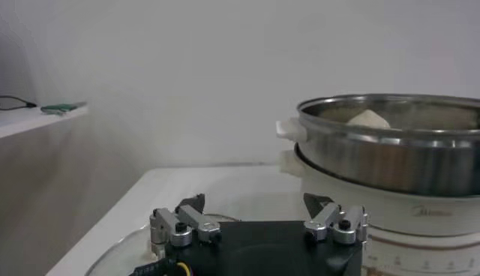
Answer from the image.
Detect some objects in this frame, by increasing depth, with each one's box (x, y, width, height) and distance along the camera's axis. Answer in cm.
1. metal steamer pot: [277, 94, 203, 102]; 24.9 cm
2. white electric cooker: [280, 151, 200, 125]; 28.9 cm
3. green object: [40, 102, 46, 14]; 54.0 cm

